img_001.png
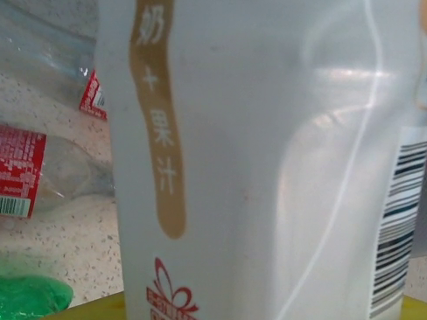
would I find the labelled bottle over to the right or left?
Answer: left
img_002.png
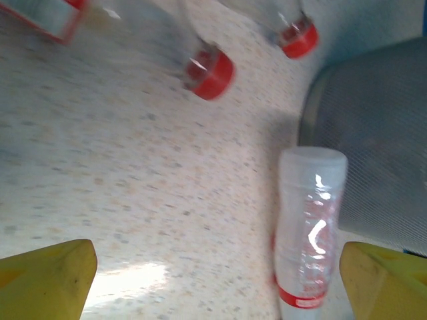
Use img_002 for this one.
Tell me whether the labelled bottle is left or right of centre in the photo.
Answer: right
